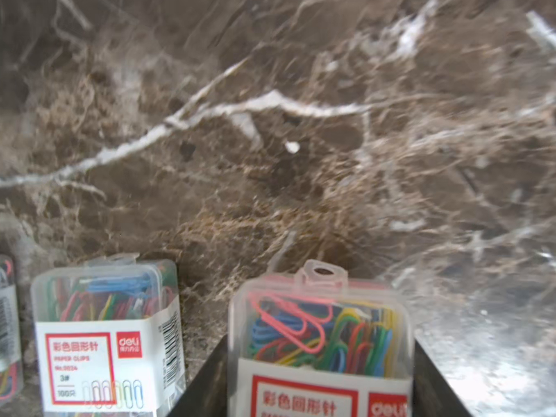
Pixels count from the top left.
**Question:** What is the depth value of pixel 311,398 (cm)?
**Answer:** About 7.5 cm.

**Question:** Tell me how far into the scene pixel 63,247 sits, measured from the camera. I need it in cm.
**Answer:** About 15.3 cm.

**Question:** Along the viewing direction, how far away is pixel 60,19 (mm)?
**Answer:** About 141 mm.

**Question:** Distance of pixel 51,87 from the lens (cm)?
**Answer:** About 14.5 cm.

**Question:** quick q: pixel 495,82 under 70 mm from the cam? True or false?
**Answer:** False.

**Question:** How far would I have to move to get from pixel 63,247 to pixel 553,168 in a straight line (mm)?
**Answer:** About 230 mm.

